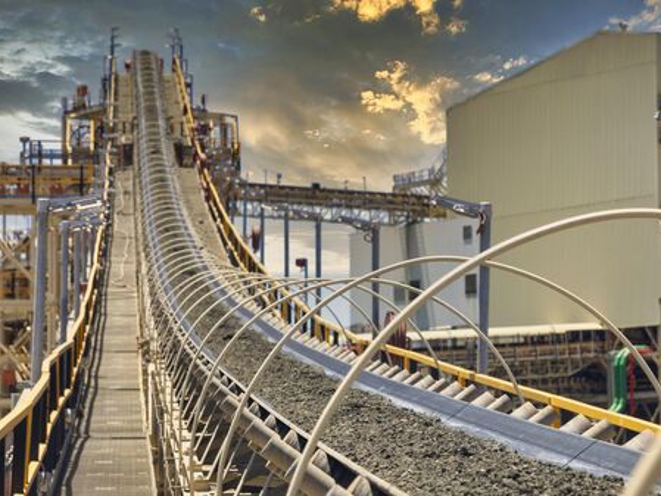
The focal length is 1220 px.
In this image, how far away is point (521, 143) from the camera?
55928 mm

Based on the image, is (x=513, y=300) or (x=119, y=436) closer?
(x=119, y=436)

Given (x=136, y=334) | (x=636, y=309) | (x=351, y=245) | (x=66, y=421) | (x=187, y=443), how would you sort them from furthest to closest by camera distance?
(x=351, y=245), (x=636, y=309), (x=136, y=334), (x=66, y=421), (x=187, y=443)

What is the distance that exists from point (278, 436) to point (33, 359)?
13427 mm

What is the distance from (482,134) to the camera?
59.0 m

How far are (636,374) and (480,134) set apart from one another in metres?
14.3

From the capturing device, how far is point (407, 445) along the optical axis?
1045 centimetres

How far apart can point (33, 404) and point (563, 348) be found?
41650 millimetres

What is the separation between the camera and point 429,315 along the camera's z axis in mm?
61882

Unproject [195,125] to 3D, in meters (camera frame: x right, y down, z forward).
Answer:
(-6.07, -5.48, 54.73)

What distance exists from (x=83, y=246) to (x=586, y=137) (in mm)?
21696

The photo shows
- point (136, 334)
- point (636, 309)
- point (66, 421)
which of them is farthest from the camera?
point (636, 309)

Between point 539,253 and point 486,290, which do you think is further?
point 539,253

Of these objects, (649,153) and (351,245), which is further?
(351,245)

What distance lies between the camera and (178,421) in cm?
1505

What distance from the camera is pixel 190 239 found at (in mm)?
30581

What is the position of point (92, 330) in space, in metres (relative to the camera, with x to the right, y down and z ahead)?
(-5.61, 1.94, 28.81)

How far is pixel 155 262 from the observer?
2784 cm

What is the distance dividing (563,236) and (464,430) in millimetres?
42365

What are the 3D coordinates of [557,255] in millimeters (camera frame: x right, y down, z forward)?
(10006, 325, 53456)

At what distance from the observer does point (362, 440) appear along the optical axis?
1076cm

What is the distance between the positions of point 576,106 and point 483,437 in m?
43.9

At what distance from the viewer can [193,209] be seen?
4225 cm
